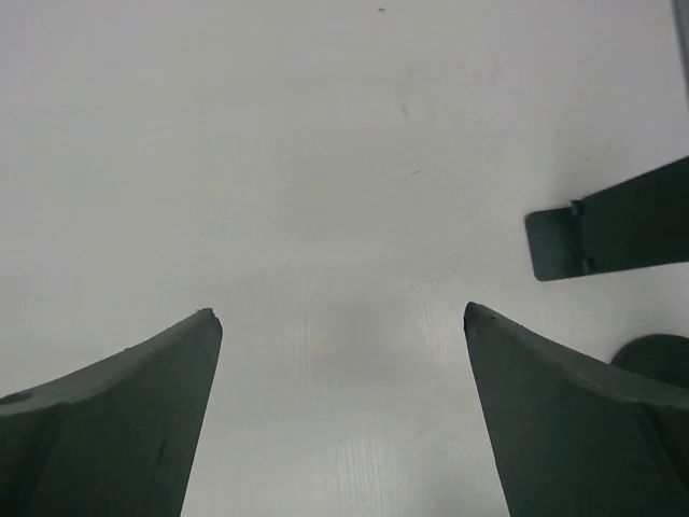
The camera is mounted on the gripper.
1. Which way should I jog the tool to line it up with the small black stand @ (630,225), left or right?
right
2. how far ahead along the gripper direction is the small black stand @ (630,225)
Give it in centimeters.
15.4 cm
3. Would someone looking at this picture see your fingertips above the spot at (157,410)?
yes
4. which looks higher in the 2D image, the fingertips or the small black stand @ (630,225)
the small black stand @ (630,225)
